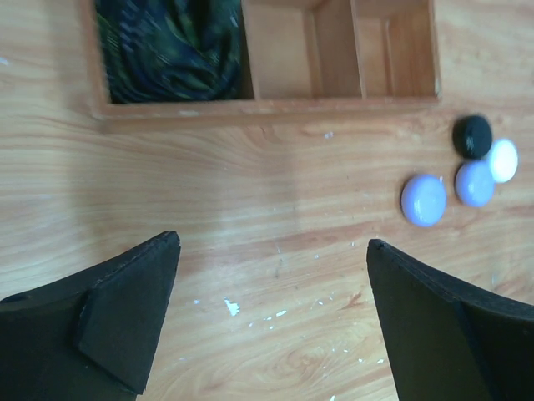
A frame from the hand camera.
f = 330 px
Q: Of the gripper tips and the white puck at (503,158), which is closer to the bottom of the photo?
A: The gripper tips are closer to the bottom edge than the white puck at (503,158).
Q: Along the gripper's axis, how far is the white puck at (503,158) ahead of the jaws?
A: 19 cm or so.
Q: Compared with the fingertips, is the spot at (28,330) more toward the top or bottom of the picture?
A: The spot at (28,330) is nearer the bottom of the picture than the fingertips.
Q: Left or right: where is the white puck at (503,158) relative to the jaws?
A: right
